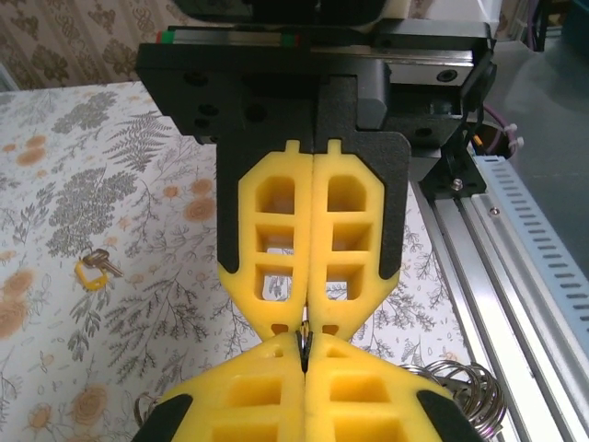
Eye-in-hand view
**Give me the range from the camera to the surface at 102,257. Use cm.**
38.9 centimetres.

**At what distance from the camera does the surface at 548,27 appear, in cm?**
67.4 centimetres.

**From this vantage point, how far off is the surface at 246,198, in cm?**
9.7 centimetres.

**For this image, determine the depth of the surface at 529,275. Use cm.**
34.1 centimetres.

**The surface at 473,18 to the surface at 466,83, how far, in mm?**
284 millimetres.

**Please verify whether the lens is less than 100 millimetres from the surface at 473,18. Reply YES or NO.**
NO.

